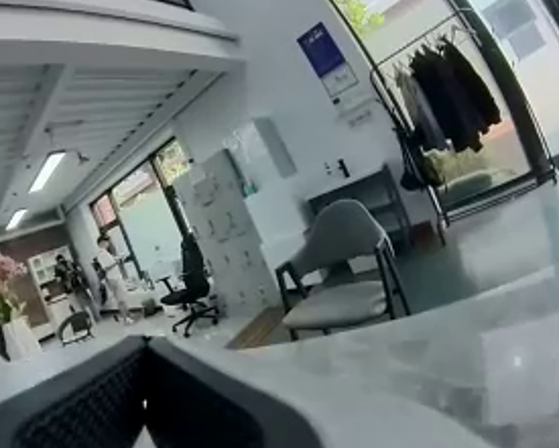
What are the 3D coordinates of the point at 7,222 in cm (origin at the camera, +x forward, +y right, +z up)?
(370.0, -438.3, -9.8)

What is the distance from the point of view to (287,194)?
2896 millimetres

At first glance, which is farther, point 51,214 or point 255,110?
point 51,214

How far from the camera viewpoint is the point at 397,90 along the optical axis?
2.754 meters

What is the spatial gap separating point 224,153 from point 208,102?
34.32 inches

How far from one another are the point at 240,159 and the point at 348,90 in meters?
1.237

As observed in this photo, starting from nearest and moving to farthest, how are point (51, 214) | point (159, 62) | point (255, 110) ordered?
point (159, 62) < point (255, 110) < point (51, 214)

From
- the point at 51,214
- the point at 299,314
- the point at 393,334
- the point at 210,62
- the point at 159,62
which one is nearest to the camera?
the point at 393,334

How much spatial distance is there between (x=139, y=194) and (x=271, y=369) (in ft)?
16.299

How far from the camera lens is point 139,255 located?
499.8 cm

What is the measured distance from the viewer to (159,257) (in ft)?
15.965

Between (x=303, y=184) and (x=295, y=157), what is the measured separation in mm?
284

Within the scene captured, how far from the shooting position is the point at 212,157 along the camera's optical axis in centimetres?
318.7

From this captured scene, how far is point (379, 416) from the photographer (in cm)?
32.8

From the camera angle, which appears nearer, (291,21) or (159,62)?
(159,62)

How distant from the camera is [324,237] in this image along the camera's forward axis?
1592mm

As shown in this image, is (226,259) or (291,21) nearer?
(291,21)

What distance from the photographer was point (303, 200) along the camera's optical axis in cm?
300.8

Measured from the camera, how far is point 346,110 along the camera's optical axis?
2914mm

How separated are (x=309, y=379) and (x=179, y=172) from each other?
4.327 m

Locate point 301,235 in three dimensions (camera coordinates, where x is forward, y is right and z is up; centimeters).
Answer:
(292.0, 20.3, -10.1)

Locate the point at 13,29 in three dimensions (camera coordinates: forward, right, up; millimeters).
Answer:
(1065, -1406, 1126)

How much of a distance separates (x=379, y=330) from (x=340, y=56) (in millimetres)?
2866
